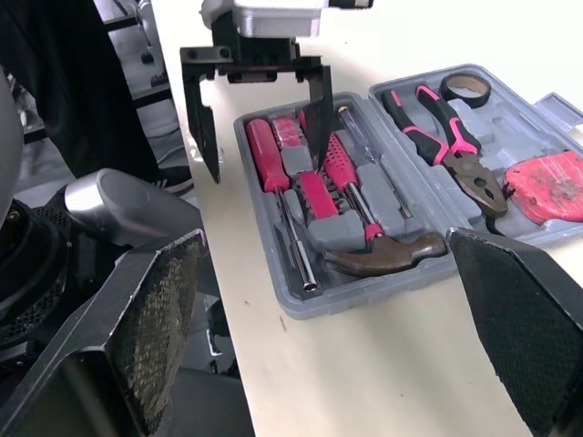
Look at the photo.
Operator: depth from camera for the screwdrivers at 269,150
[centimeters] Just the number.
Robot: 28.9
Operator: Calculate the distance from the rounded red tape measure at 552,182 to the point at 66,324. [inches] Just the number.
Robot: 11.2
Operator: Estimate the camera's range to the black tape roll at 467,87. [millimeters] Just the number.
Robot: 337
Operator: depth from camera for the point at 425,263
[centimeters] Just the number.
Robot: 21.5
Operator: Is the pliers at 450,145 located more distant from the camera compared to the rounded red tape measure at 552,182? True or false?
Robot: True.
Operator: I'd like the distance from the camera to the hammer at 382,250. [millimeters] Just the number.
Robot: 224
